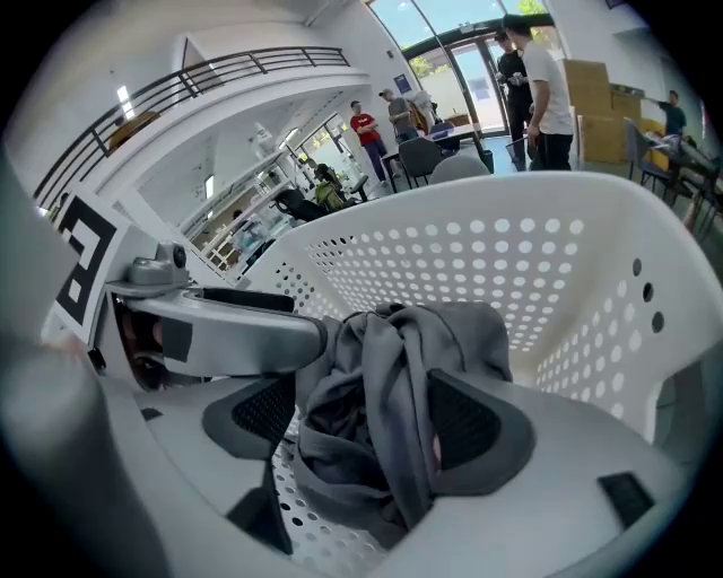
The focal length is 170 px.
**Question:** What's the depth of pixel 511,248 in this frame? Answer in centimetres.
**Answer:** 9.5 centimeters

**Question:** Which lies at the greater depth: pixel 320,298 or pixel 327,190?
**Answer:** pixel 327,190

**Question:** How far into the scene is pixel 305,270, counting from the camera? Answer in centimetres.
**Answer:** 27.1 centimeters

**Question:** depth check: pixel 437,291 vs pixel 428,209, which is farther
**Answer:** pixel 437,291

